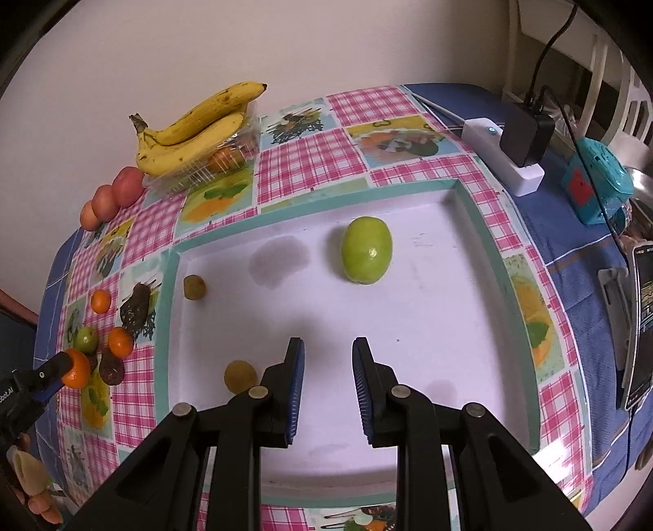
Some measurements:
Tell me the distance from the viewpoint to point (392, 324).
approx. 17.8 centimetres
Depth-wise, point (189, 131) or point (390, 88): which comes first?
point (189, 131)
Please estimate how far point (390, 88) lies from point (137, 437).
approx. 61.2 centimetres
How far does point (137, 437) lie from the point of view of this shot?
approx. 17.6 centimetres
Is point (287, 427) further back in the scene than point (260, 211)?
no
Guess how far point (463, 402) is from the lens.
approx. 14.3 centimetres
